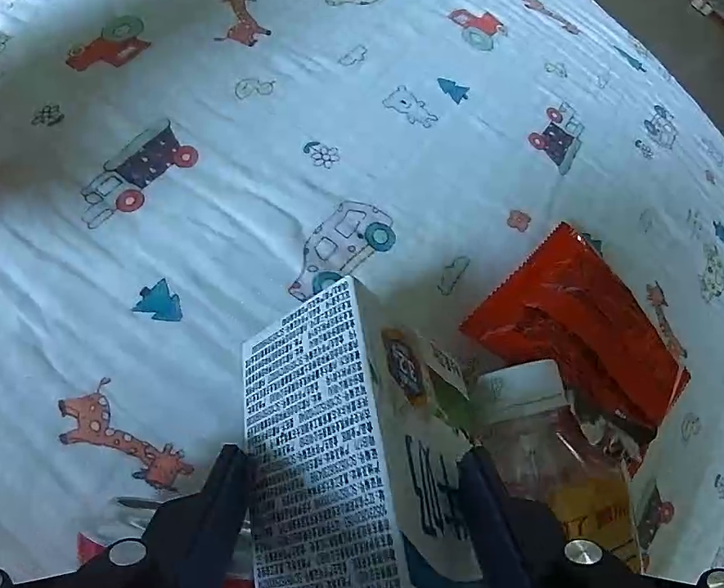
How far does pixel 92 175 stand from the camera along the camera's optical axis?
0.606 ft

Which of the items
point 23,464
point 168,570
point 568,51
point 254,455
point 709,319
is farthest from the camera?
point 568,51

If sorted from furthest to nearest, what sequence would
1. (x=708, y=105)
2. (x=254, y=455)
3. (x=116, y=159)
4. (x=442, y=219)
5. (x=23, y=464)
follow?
1. (x=708, y=105)
2. (x=442, y=219)
3. (x=116, y=159)
4. (x=23, y=464)
5. (x=254, y=455)

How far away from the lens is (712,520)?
0.216m

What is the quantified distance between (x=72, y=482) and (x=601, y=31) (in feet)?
1.454

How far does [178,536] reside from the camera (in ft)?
0.248

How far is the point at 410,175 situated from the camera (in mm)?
224

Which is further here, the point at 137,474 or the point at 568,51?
the point at 568,51

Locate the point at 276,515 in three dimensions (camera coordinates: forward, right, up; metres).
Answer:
(0.104, -0.019, -0.049)

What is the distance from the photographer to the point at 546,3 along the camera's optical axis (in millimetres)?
319

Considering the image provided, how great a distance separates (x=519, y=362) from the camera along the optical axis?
0.601ft

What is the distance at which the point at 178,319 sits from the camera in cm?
17.6

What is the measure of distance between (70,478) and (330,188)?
0.154 metres

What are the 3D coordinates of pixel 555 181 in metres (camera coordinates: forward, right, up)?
(0.251, 0.103, 0.061)

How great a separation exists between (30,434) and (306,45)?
0.218 meters

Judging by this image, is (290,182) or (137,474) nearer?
(137,474)

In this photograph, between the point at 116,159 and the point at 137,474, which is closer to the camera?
the point at 137,474

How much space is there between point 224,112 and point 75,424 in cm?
14.5

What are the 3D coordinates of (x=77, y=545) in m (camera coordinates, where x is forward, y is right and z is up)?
(0.139, -0.099, -0.086)

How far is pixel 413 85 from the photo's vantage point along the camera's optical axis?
24.5cm

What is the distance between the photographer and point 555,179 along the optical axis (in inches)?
9.91

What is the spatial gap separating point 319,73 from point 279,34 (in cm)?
3.4

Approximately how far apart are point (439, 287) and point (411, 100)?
0.331 feet
